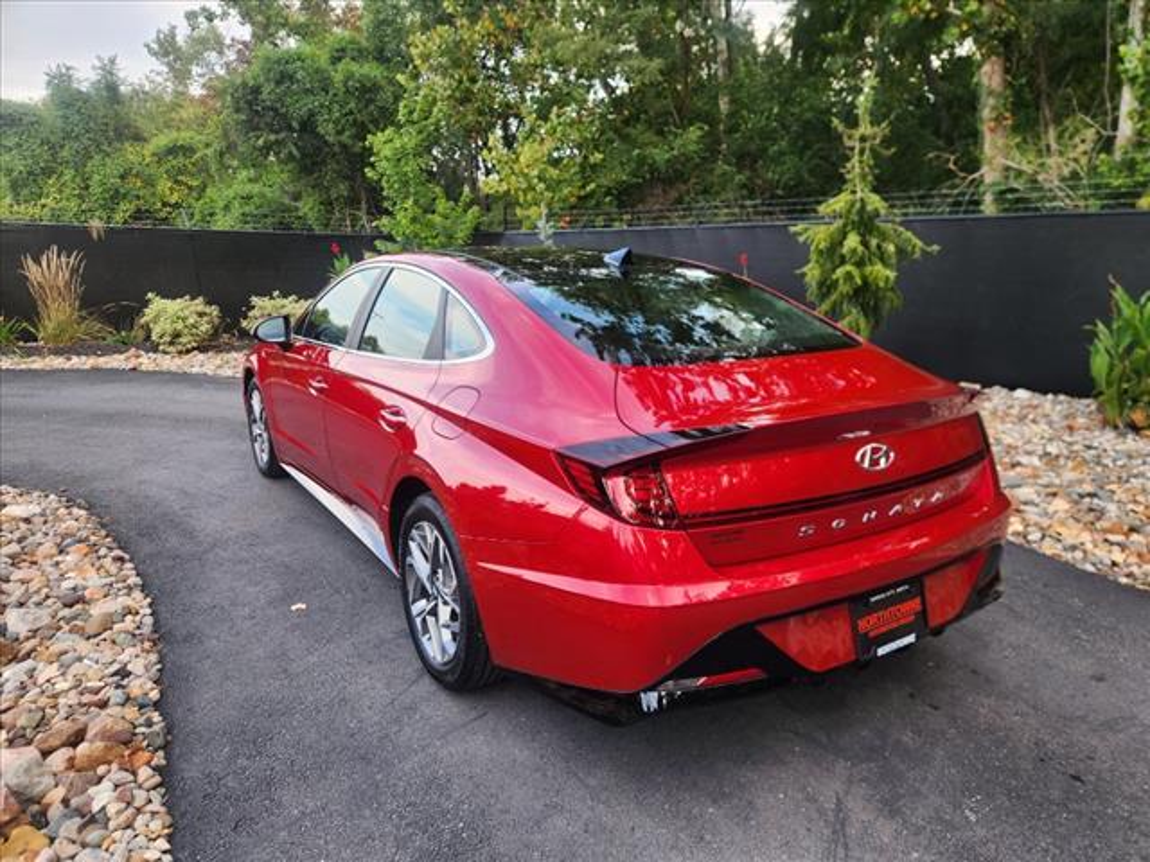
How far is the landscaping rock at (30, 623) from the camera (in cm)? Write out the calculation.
Edges: (3, 624), (51, 620)
Real size ≈ 20.5 cm
Size in pixels = √((51 - 3)² + (624 - 620)²) = 48 px
Focal length ≈ 770 px
Distance from the camera = focal length × real size / size in pixels = 770 × 20.5 / 48 = 328.9 cm
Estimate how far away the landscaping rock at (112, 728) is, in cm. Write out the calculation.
Edges: (87, 728), (133, 730)
Real size ≈ 15.1 cm
Size in pixels = √((133 - 87)² + (730 - 728)²) = 46 px
Distance from the camera = focal length × real size / size in pixels = 770 × 15.1 / 46 = 252.8 cm
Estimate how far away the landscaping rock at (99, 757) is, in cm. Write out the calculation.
Edges: (74, 756), (124, 754)
Real size ≈ 15.8 cm
Size in pixels = √((124 - 74)² + (756 - 754)²) = 50 px
Distance from the camera = focal length × real size / size in pixels = 770 × 15.8 / 50 = 243.3 cm
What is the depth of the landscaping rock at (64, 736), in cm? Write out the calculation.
Edges: (36, 747), (87, 724)
Real size ≈ 18.2 cm
Size in pixels = √((87 - 36)² + (747 - 724)²) = 56 px
Distance from the camera = focal length × real size / size in pixels = 770 × 18.2 / 56 = 250.2 cm
